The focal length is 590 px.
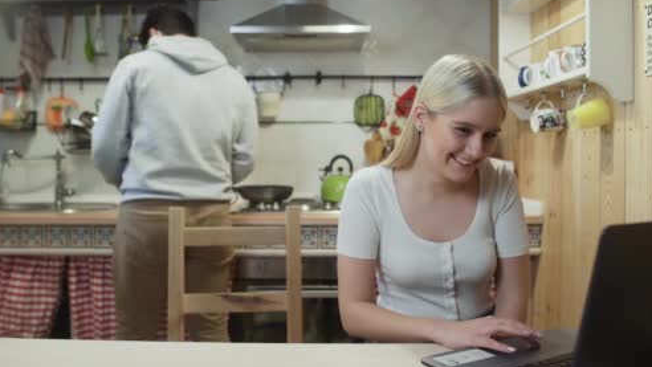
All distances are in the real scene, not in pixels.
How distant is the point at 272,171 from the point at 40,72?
1.20 metres

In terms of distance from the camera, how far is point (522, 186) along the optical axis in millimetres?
2362

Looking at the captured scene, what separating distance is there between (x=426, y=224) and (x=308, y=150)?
5.44 feet

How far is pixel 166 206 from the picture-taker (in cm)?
185

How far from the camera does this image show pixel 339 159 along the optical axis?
2792 mm

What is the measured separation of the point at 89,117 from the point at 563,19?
204 cm

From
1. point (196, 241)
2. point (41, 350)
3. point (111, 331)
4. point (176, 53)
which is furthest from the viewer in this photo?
point (111, 331)

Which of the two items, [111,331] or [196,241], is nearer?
[196,241]

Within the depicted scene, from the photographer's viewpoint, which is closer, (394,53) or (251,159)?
(251,159)

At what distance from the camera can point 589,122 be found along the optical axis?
160 centimetres

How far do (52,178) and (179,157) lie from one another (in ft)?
4.24

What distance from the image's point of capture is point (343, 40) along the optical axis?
2.58 metres

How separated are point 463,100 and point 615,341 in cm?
58

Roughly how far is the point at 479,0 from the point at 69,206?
214cm

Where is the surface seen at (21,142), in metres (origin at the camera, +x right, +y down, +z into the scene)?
(-1.47, -0.20, 2.80)

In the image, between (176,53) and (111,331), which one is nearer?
(176,53)

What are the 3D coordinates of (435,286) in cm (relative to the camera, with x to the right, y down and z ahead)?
(21, 20, 116)

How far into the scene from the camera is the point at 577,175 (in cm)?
182

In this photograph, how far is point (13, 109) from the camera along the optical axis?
273 centimetres

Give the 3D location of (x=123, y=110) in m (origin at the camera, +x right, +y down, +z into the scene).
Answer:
(-0.64, -0.23, 1.85)

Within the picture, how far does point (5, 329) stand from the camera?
7.23 feet

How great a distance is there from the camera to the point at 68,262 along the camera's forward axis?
7.35 feet

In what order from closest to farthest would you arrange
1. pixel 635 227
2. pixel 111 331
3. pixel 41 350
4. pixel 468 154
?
pixel 635 227 → pixel 41 350 → pixel 468 154 → pixel 111 331
